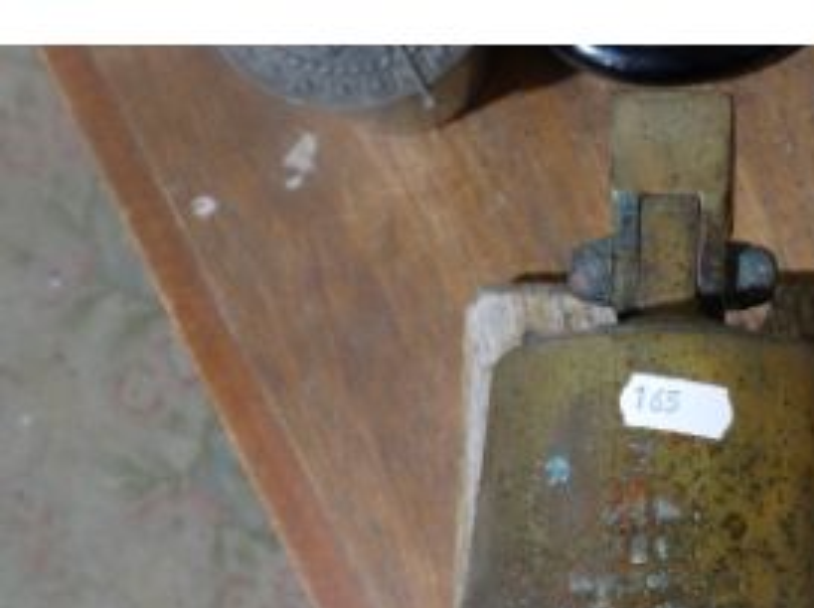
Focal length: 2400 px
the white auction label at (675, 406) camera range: 583 mm.
